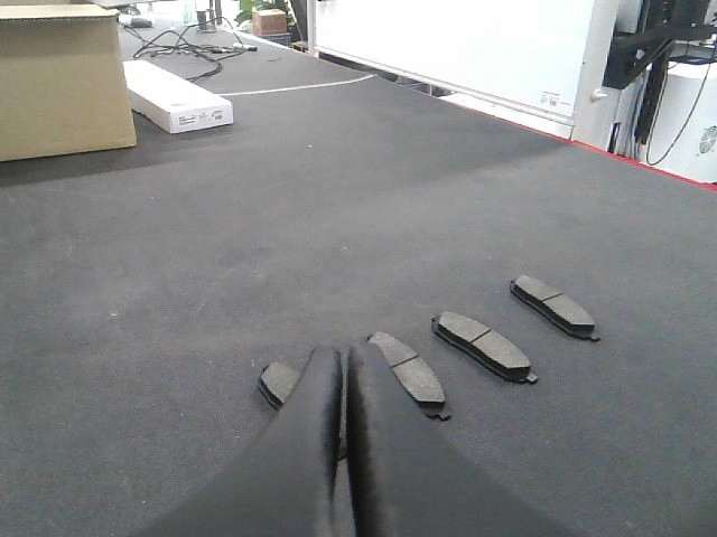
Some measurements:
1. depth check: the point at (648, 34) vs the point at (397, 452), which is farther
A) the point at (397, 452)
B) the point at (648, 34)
B)
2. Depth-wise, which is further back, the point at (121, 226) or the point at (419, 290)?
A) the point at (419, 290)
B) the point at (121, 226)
B)
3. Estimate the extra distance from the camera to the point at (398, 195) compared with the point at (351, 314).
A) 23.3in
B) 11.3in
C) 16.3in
B)
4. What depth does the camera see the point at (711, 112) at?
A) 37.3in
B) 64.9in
B)
